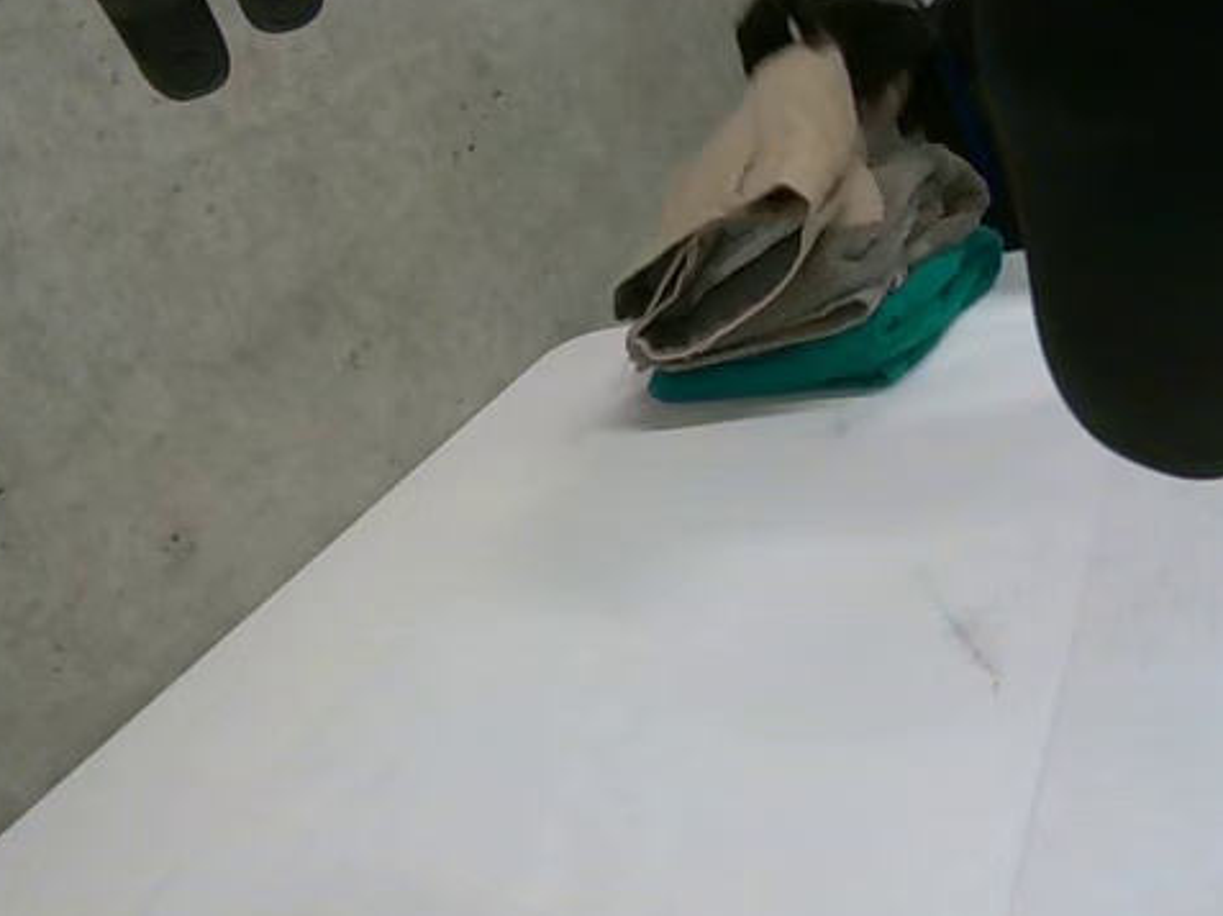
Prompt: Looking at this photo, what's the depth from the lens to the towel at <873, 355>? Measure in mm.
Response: 612 mm

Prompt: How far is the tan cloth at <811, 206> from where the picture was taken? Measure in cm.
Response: 58.6 cm

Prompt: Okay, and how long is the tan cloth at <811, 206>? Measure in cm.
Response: 23.7 cm

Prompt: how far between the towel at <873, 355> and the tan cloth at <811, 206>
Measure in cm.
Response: 10.1 cm

